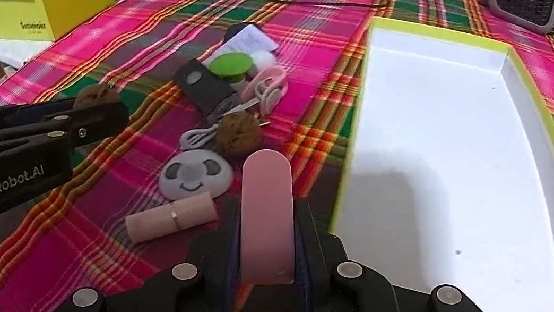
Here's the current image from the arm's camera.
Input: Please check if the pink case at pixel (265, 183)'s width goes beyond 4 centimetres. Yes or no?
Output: No
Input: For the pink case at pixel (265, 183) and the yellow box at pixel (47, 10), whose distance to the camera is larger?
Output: The farther one is the yellow box.
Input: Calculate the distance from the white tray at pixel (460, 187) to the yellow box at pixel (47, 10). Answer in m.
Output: It comes to 0.527 metres.
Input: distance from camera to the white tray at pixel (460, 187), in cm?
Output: Maybe 17.6 centimetres.
